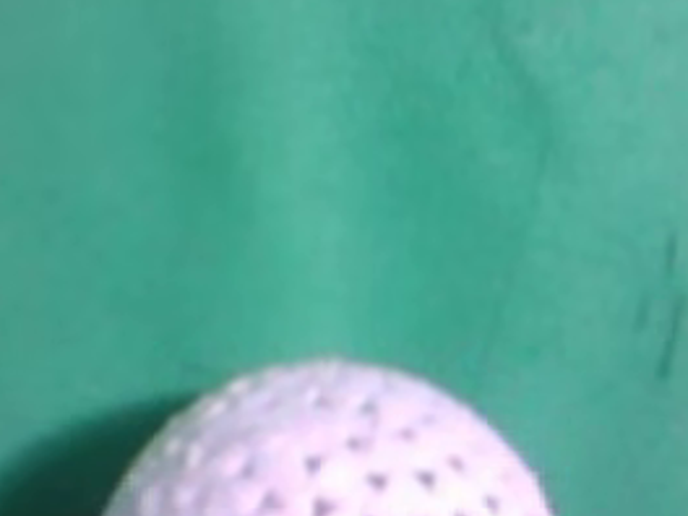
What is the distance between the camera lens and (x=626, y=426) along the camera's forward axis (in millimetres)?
129

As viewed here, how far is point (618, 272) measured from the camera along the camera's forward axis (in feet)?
0.42

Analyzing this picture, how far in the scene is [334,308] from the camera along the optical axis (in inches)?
5.05

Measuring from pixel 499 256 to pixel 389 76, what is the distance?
21 millimetres

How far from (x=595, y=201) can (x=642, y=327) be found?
0.044 feet

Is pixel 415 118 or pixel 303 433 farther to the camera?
pixel 415 118

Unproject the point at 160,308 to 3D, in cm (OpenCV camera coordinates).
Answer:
(-1.9, 0.5, 12.9)

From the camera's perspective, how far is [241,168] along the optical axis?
128mm

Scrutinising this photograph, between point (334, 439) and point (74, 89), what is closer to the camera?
point (334, 439)

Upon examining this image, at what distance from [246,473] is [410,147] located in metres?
0.04

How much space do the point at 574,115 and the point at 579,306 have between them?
0.062ft

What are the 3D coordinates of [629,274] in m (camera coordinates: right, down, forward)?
(0.028, 0.002, 0.128)

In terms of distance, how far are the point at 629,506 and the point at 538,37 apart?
0.157ft

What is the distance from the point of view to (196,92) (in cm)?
12.7

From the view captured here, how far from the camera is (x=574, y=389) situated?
0.421ft

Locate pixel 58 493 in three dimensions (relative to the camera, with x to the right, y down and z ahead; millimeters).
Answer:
(-29, 24, 131)

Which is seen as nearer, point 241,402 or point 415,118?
point 241,402

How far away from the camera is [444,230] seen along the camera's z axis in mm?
128

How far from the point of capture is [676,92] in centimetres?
12.6

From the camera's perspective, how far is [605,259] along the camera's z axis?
0.13 metres
